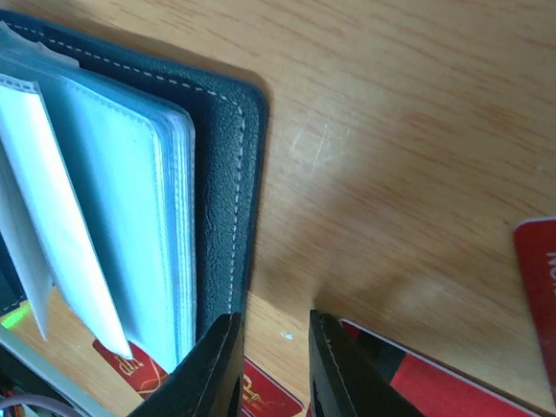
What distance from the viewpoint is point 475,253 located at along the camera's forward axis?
0.065 metres

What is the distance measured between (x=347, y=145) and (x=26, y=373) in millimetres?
352

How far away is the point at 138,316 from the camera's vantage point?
4.55 inches

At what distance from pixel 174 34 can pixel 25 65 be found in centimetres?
3.5

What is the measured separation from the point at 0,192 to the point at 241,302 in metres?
0.072

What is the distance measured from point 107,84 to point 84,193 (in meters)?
0.032

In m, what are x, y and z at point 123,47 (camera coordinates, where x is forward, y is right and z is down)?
(0.076, -0.032, -0.033)

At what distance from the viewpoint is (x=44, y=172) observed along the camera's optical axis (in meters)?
0.088

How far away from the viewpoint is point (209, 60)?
7.0cm

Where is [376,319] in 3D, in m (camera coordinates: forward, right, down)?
(0.085, 0.022, 0.025)

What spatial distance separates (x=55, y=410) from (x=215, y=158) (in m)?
0.320

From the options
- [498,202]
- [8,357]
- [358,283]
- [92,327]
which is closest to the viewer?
[498,202]

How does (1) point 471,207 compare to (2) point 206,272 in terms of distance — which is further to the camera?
(2) point 206,272

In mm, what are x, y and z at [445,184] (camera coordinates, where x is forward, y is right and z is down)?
(61, 27, -4)

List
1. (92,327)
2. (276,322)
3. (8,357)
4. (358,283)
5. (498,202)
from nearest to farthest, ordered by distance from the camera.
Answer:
(498,202) → (358,283) → (276,322) → (92,327) → (8,357)

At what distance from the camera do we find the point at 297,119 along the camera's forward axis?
0.222 feet

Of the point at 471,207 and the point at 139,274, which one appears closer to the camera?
the point at 471,207

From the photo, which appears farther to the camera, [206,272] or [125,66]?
[206,272]

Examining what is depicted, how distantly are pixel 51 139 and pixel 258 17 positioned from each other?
0.051 m

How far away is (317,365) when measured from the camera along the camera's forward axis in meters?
0.083

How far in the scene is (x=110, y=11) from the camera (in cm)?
7.5

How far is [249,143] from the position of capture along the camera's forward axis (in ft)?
0.237

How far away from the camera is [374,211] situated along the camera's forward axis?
7.0 cm
